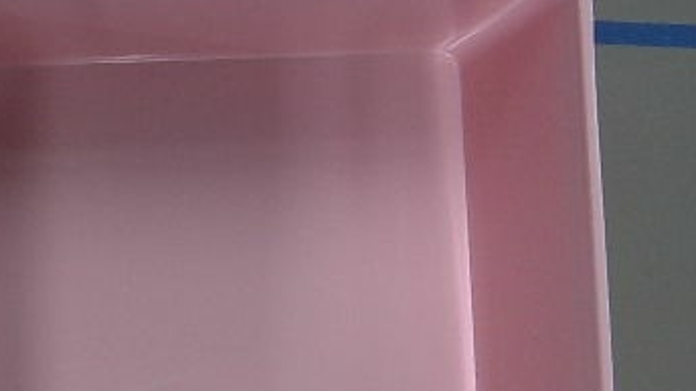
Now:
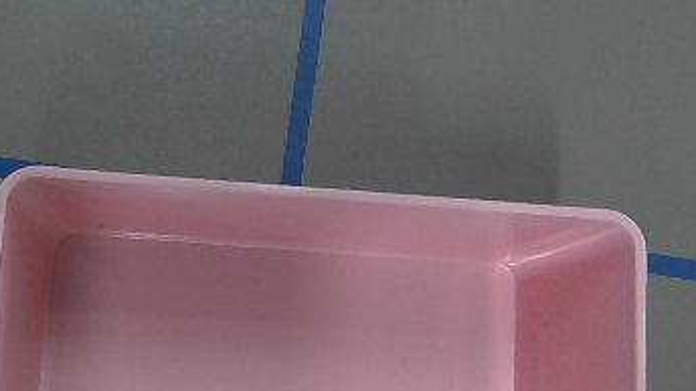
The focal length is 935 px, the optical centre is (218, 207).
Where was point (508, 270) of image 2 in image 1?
[449, 56]
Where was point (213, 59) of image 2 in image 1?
out of view
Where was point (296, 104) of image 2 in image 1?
out of view
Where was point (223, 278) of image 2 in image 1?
[129, 100]
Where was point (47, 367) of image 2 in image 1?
out of view
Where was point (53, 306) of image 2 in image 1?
out of view
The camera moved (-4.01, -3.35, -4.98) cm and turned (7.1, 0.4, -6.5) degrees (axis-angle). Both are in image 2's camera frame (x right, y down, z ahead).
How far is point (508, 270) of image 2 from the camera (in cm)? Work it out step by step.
In image 1: (449, 56)
Lens distortion: small
With the camera's turn undone = (449, 56) rotated by (-7.1, -0.4, 6.5) degrees = (449, 199)
Parallax in y = 199 − 270 = -71 px
Pixels from centre = 199 − 207 = -8 px
Depth = (focal length × move down − pixels from centre × move ahead) / parallax = (935 × (-3.35) − (-8) × (-4.98)) / (-71) = (-3132.25 − 39.84) / (-71) = -3172.09 / (-71) = 44.7 cm
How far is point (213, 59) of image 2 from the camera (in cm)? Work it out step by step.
In image 1: out of view, so can't triangulate
Depth by eye ≈ 46.1 cm
